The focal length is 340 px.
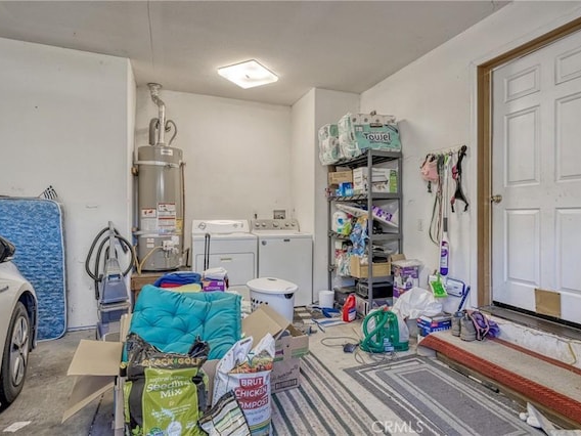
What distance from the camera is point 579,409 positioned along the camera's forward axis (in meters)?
1.59

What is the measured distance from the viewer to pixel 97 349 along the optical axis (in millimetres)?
1879

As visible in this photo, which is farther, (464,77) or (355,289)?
(355,289)

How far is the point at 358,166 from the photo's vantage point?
4.06m

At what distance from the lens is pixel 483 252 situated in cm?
269

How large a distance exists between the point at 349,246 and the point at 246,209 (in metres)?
1.56

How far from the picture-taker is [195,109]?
4396 millimetres

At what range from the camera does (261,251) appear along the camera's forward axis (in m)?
3.88

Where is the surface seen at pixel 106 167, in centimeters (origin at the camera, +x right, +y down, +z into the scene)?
(-177, -49, 333)

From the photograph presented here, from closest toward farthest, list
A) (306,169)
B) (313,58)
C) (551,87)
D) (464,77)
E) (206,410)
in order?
(206,410), (551,87), (464,77), (313,58), (306,169)

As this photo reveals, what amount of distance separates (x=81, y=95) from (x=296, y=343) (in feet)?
9.86

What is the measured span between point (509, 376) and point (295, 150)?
139 inches

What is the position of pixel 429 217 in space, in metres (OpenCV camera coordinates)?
(1.32, 0.00, 3.17)

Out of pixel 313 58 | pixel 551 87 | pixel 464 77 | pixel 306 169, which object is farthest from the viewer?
pixel 306 169

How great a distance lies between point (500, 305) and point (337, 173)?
2.11 meters

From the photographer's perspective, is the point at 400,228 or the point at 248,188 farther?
the point at 248,188

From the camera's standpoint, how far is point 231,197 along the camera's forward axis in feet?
15.1

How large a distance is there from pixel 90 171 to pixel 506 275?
3.76 meters

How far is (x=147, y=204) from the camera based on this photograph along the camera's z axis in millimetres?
3729

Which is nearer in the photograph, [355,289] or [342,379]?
[342,379]

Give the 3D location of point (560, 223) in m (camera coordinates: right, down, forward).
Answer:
(1.80, 0.04, 2.20)

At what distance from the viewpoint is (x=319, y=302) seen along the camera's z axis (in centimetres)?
398

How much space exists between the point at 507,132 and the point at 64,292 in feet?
13.0
